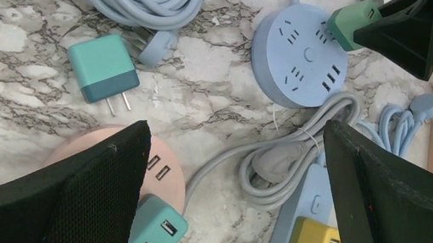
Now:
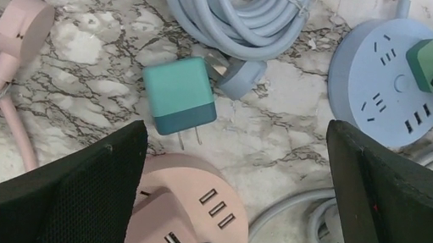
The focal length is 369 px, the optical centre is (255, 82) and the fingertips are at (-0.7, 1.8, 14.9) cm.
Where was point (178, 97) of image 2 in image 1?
[102, 67]
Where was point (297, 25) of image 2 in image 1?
out of view
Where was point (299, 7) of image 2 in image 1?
out of view
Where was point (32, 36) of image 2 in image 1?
out of view
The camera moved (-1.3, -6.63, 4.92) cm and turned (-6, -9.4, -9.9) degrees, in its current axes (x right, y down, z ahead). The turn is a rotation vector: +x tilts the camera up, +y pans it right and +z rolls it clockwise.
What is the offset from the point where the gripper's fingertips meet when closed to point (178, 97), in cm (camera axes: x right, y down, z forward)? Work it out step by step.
Same point in image 1: (102, 67)
Lens distortion: small
Corrected for the turn = (102, 67) rotated by (6, 9.4, 9.9) degrees = (175, 10)
Shift in y = 10 − 97 = -87 px
Pixels from centre = 10 − 82 = -72 px
Depth = (focal length × move down − pixels from centre × move ahead) / shift = (369 × (-6.63) − (-72) × 4.92) / (-87) = (-2446.47 − (-354.24)) / (-87) = -2092.23 / (-87) = 24.0 cm
Right of the camera = (x − centre x) × depth / focal length = (178 − 255) × 24.0 / 369 = -5.0 cm
Down from the camera = (y − centre y) × depth / focal length = (97 − 82) × 24.0 / 369 = 1.0 cm
Offset = (right, down, depth) − fingertips = (-5.0, 1.0, 24.0) − (-0.7, 1.8, 14.9) = (-4.3, -0.8, 9.1) cm
Is that point where the fingertips would close? no
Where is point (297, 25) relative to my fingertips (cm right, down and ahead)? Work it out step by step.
Same point in image 1: out of view, so can't triangulate
Estimated depth ≈ 25.8 cm
Right of the camera = (x − centre x) × depth / focal length = (297 − 255) × 25.8 / 369 = 2.9 cm
Down from the camera = (y − centre y) × depth / focal length = (25 − 82) × 25.8 / 369 = -4.0 cm
Offset = (right, down, depth) − fingertips = (2.9, -4.0, 25.8) − (-0.7, 1.8, 14.9) = (3.6, -5.8, 10.9) cm
Is that point where the fingertips would close? no
